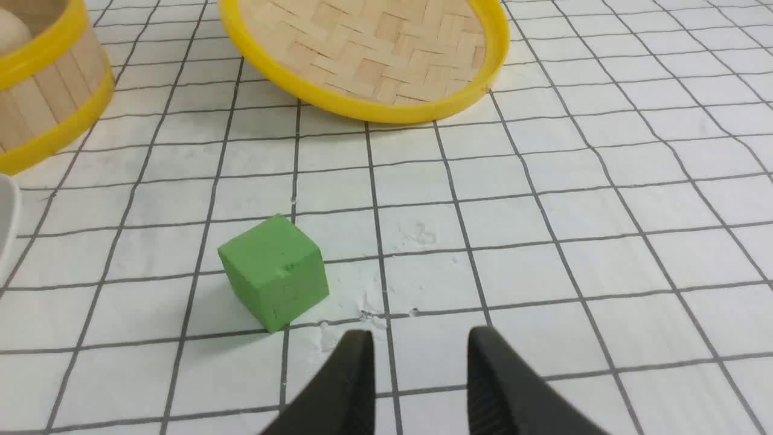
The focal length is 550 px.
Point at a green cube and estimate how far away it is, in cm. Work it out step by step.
Position in the image: (275, 272)
Edges: (247, 230), (306, 311)
Span in pixels = sqrt((306 - 247)^2 + (311 - 230)^2) = 100 px
Actual span: about 4.7 cm
Depth = focal length * actual span / span in pixels = 550 * 4.7 / 100 = 25.9 cm
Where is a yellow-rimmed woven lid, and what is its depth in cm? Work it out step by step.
Position in the image: (368, 48)
Edges: (250, 62), (503, 62)
Span in pixels = 503 - 250 = 253 px
Actual span: about 18.7 cm
Depth = focal length * actual span / span in pixels = 550 * 18.7 / 253 = 40.7 cm
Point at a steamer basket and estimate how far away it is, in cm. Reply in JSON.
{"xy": [55, 90], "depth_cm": 35.7}
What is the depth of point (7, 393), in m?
0.238
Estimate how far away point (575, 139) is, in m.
0.364
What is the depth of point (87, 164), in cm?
35.7
